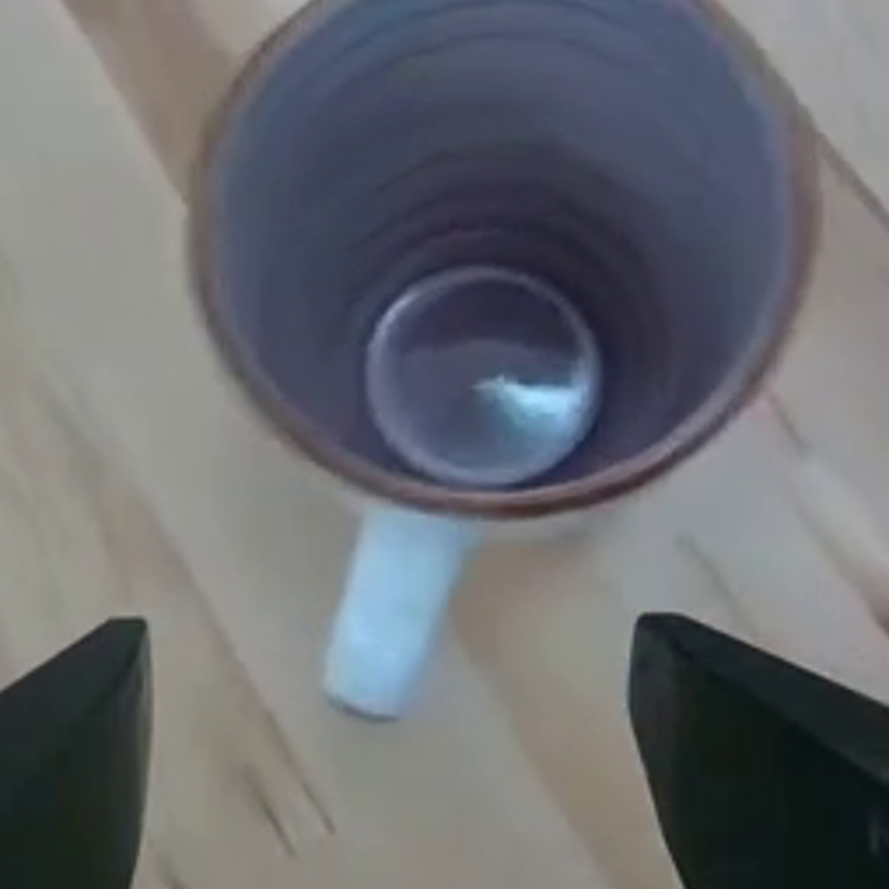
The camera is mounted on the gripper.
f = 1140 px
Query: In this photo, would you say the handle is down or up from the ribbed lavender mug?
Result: down
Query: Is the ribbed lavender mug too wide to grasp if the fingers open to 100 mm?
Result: no
